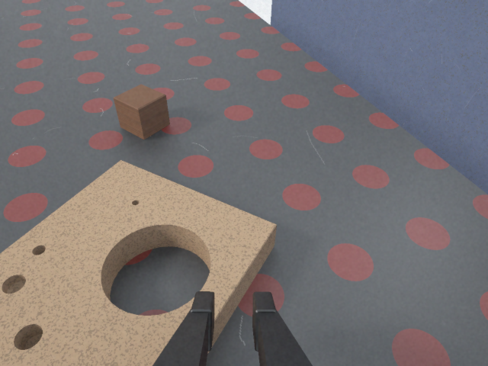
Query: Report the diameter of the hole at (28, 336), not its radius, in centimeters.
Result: 1.1 centimetres
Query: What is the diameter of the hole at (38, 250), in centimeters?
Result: 0.6 centimetres
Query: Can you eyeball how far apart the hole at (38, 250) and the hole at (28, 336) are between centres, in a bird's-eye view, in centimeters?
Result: 4.8 centimetres
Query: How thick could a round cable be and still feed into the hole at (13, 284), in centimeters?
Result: 1.1 centimetres
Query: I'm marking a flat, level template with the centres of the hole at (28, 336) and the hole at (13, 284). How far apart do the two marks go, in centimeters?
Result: 3.1 centimetres
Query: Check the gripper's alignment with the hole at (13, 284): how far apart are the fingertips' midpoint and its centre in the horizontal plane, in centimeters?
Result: 10.9 centimetres
